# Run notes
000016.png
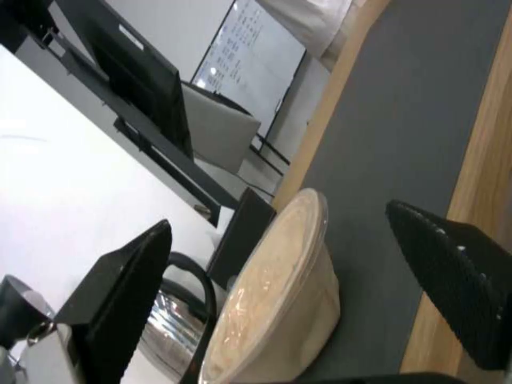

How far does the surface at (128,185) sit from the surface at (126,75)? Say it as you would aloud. Thirty-six centimetres
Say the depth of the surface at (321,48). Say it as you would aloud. One hundred forty-three centimetres
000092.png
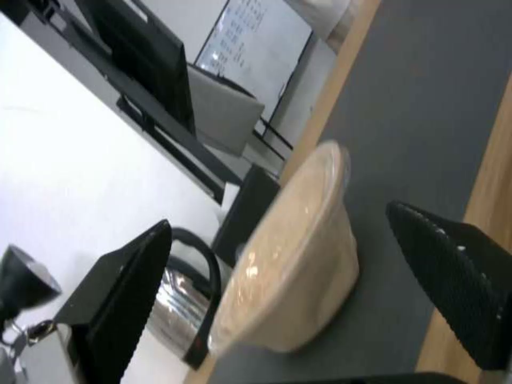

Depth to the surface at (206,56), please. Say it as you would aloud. Two hundred ninety centimetres
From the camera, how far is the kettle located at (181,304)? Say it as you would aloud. Sixty-five centimetres
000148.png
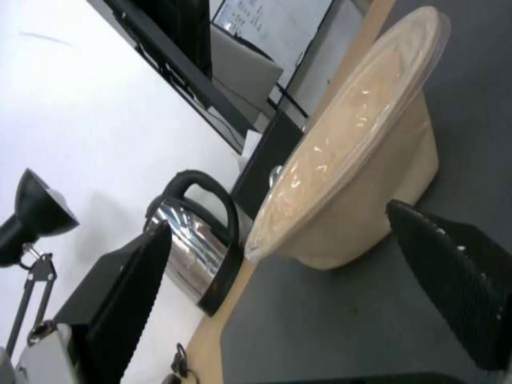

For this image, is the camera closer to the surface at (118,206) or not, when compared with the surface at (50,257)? Nope
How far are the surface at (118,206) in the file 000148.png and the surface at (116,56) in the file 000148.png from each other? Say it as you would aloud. Thirty-one centimetres
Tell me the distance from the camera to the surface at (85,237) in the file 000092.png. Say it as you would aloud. Seventy-three centimetres
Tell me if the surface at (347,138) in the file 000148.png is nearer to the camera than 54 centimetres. Yep
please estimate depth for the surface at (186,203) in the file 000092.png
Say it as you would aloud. Seventy-eight centimetres
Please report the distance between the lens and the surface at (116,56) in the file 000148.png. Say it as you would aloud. Sixty-nine centimetres
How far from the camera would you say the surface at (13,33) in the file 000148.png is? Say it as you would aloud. Sixty-four centimetres
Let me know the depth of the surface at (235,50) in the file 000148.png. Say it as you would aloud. One hundred seventy-eight centimetres
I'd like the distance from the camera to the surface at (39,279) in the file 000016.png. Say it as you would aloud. Seventy-one centimetres
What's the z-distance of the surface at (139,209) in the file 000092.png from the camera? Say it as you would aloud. Seventy-six centimetres
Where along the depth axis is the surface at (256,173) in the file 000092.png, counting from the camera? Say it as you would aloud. Sixty-seven centimetres
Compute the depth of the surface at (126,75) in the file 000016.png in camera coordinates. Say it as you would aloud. Ninety-three centimetres
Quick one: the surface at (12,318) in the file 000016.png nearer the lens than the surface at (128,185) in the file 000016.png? Yep
